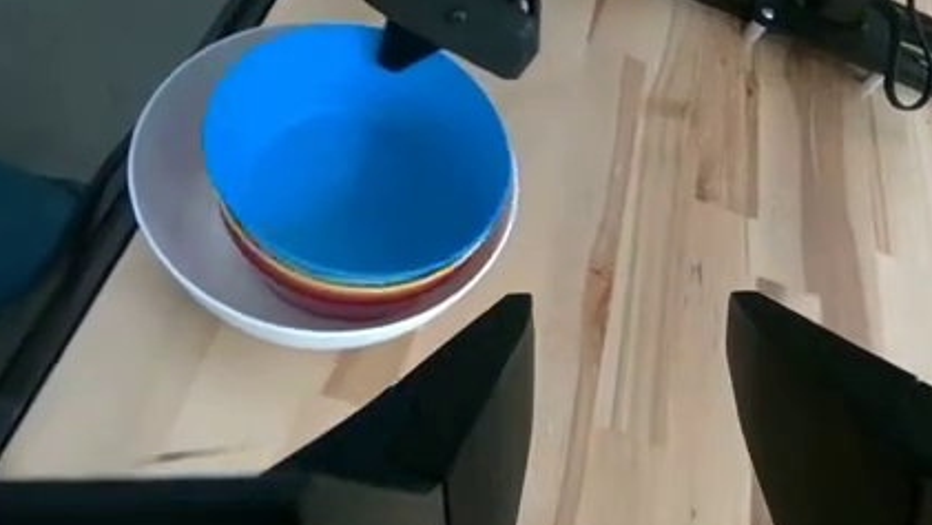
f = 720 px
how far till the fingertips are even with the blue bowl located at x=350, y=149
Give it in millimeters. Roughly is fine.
220

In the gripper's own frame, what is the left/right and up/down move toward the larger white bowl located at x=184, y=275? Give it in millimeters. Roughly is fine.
left 156; down 65

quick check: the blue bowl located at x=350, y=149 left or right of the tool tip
left

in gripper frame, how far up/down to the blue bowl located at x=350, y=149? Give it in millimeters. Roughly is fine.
down 39

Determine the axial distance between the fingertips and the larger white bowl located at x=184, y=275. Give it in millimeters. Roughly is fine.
143

